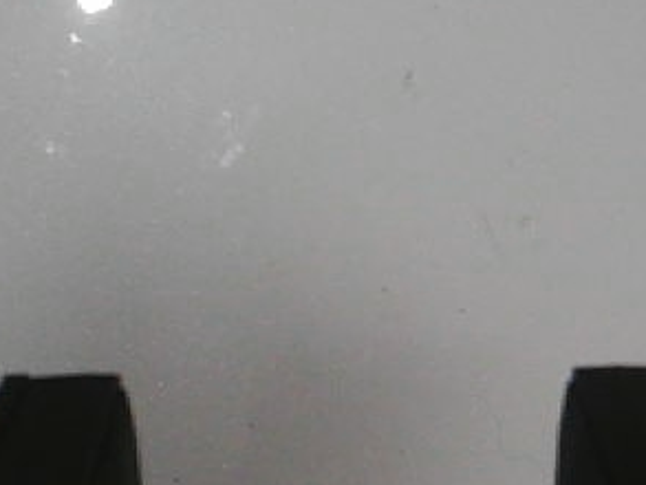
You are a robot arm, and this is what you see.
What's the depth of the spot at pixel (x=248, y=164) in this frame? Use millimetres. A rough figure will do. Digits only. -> 356
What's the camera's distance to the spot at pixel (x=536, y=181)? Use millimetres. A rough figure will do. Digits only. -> 354
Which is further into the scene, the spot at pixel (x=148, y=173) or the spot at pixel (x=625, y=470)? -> spot at pixel (x=148, y=173)
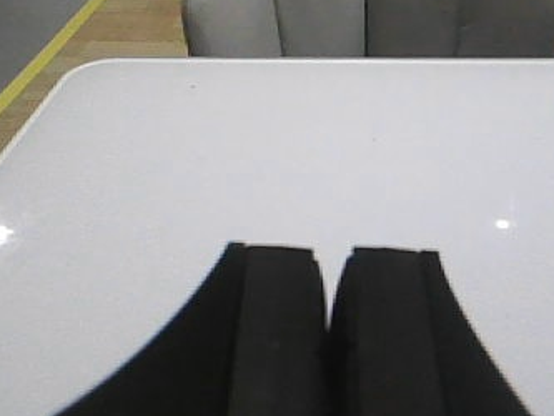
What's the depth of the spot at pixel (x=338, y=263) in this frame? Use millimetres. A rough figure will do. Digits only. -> 576
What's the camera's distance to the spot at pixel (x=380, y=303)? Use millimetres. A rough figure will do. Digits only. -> 100
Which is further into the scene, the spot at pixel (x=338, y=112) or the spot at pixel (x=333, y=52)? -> spot at pixel (x=333, y=52)
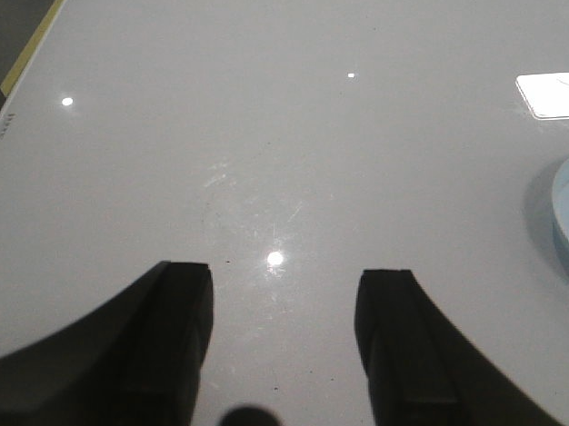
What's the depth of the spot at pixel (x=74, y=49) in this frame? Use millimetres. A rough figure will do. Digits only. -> 613
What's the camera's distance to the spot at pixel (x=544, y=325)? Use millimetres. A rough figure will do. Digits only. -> 338
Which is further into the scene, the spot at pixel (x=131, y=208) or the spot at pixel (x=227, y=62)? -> spot at pixel (x=227, y=62)
